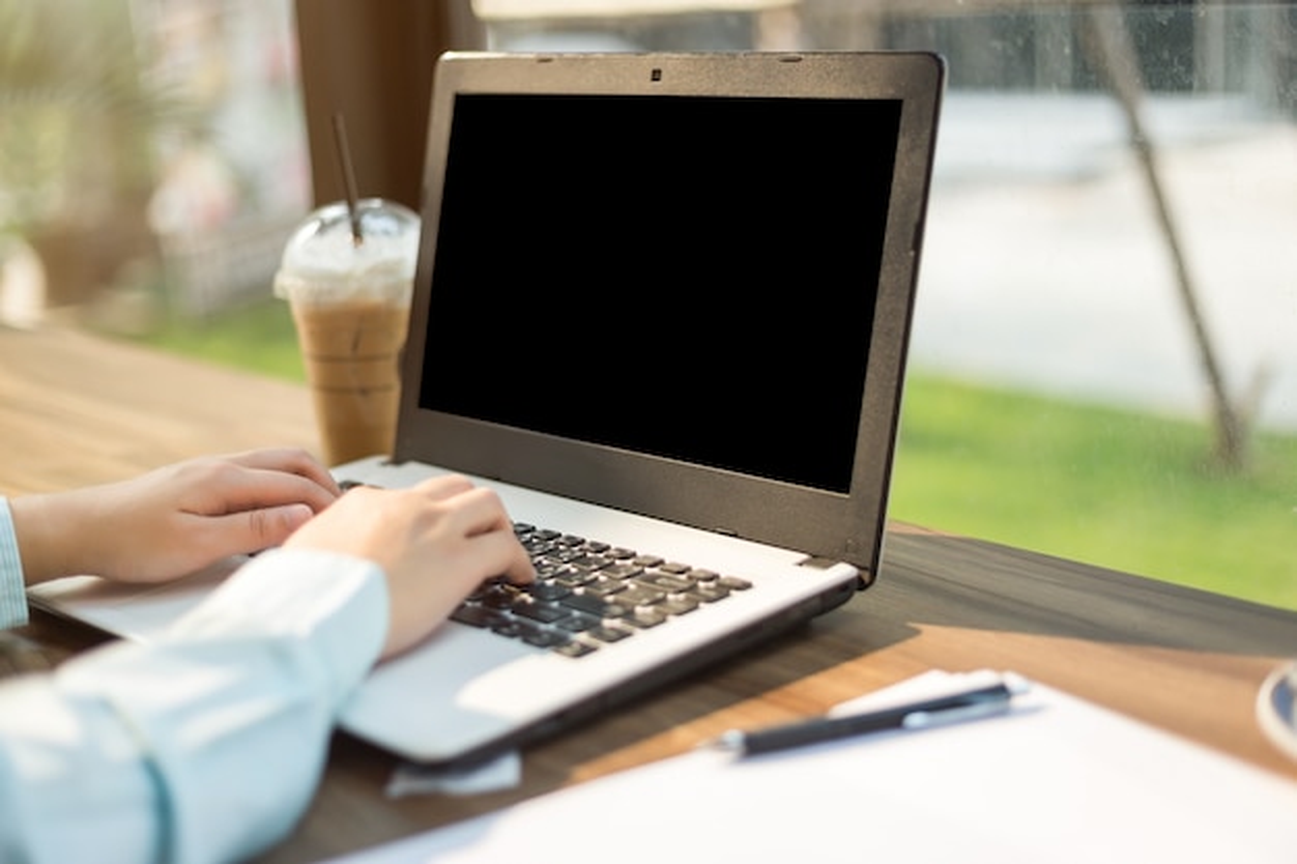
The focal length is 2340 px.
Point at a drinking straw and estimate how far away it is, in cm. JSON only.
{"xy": [349, 177], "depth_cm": 141.5}
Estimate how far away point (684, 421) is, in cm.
122.9
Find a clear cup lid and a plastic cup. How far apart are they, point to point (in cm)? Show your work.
Clear cup lid: pixel (351, 260), depth ≈ 141.1 cm
Plastic cup: pixel (353, 320), depth ≈ 141.5 cm
Offset in the image plane ≈ 3.6 cm
Depth offset = 141.5 - 141.1 = 0.4 cm
Straight-line distance = √(offset in the image plane² + depth offset²) = √(3.6² + 0.4²) = 3.6 cm
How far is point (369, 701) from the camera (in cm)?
103.4
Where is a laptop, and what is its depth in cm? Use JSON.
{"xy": [643, 369], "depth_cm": 125.0}
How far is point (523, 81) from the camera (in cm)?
132.5
